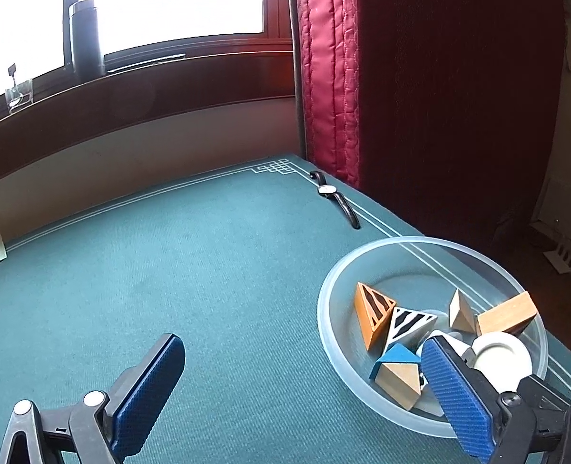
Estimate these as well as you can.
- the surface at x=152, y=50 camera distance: 0.522 m
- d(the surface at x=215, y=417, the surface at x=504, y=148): 1.026 m
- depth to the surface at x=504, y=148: 0.729 m
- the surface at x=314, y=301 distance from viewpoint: 0.285 m
